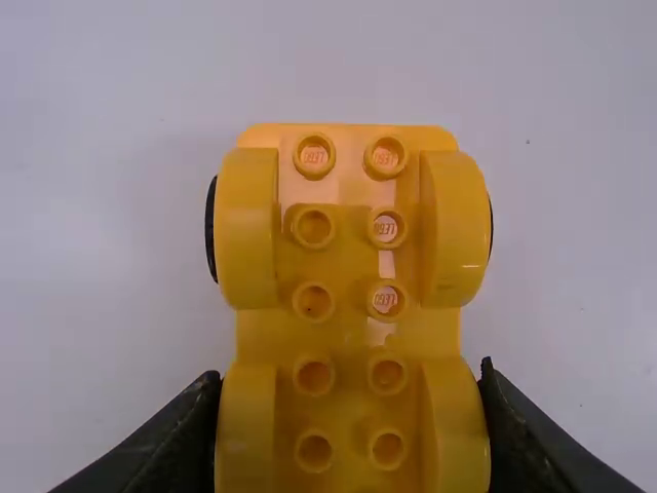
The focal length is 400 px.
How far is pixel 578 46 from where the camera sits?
13.4 cm

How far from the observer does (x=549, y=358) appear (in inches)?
5.22

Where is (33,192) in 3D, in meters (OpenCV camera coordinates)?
(-0.105, -0.020, 0.137)

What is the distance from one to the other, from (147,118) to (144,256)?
47 mm

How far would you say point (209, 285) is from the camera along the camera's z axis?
135mm

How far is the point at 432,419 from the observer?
0.08m

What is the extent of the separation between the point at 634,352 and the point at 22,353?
207 millimetres

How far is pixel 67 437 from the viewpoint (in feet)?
0.44

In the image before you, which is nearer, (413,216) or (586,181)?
(413,216)

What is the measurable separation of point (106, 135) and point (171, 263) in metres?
0.05

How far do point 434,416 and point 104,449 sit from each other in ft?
0.39

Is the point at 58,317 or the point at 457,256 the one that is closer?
the point at 457,256

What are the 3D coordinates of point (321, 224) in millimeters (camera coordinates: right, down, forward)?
(-3, -5, 84)

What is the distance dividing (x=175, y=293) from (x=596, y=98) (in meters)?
0.16

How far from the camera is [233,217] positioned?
74 mm

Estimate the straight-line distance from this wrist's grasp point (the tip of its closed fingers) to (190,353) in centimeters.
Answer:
6.4

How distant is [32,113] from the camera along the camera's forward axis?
0.14m

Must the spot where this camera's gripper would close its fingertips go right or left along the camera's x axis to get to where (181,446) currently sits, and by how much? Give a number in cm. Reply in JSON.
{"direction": "left", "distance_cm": 2.7}

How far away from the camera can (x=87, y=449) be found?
0.14 m

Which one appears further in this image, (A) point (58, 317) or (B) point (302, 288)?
(A) point (58, 317)

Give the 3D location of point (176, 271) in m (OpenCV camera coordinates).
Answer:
(-0.055, 0.007, 0.136)

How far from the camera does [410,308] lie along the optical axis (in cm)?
8.7

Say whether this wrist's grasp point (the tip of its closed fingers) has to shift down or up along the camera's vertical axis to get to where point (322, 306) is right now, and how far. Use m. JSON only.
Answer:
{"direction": "up", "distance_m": 0.023}

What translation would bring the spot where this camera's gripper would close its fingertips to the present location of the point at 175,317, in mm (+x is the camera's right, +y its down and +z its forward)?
(-55, -12, 41)
